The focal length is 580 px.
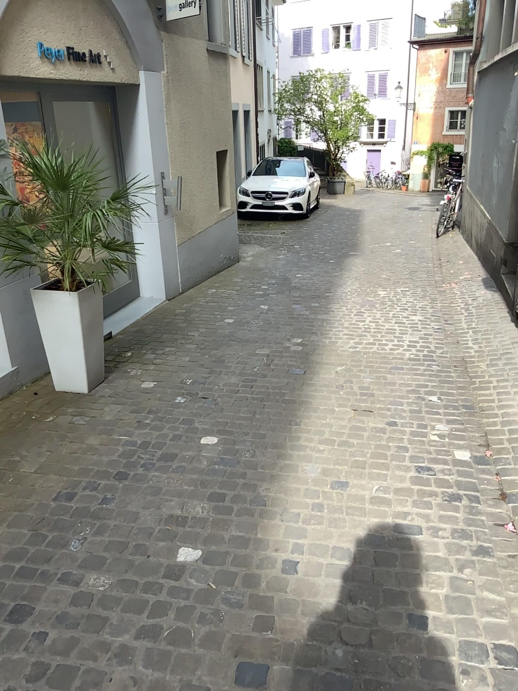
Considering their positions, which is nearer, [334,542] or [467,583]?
[467,583]

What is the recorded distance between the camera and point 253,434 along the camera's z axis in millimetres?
3230

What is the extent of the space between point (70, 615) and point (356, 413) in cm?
200

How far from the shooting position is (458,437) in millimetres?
3189

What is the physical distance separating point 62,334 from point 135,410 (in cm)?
69

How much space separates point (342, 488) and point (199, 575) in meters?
0.84

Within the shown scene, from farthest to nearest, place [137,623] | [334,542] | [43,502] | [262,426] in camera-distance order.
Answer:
[262,426] > [43,502] > [334,542] > [137,623]

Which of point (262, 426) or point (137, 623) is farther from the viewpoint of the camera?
point (262, 426)

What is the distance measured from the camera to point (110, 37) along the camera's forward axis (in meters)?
4.70

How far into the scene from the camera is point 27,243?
336 cm

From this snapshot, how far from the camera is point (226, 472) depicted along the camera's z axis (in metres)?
2.86

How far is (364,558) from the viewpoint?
2.25 metres

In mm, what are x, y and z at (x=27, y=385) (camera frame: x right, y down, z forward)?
(-1533, 319, 3824)

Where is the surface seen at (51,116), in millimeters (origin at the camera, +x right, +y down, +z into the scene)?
(-1563, -1678, 4359)

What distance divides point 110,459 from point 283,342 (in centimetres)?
202

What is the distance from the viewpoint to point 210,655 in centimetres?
183

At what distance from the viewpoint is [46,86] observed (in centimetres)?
435

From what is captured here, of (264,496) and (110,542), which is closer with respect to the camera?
(110,542)

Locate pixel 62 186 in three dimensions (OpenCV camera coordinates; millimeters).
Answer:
(-1123, -870, 3305)

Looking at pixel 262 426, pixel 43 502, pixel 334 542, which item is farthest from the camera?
pixel 262 426

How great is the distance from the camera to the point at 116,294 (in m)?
4.97

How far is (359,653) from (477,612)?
1.55 feet

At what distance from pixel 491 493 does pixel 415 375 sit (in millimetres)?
1440
